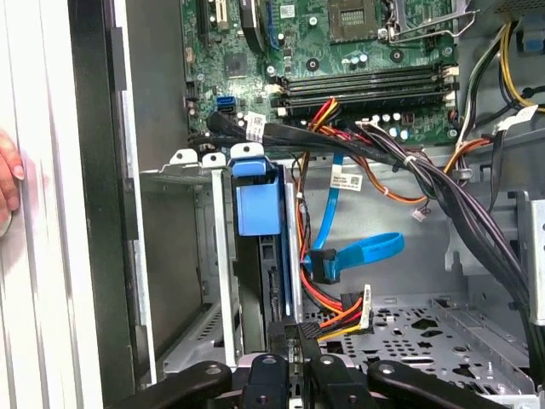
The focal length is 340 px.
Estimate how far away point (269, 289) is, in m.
0.182
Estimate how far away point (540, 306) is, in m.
0.160
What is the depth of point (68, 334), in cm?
36.3
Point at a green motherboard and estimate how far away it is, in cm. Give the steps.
Position in the image: (326, 40)
Opposite edges: (186, 72), (441, 72)
Span in the image = 441 - 186 = 255 px
Actual span: about 22.8 cm
Distance from the camera = focal length * actual span / span in the image = 340 * 22.8 / 255 = 30.4 cm
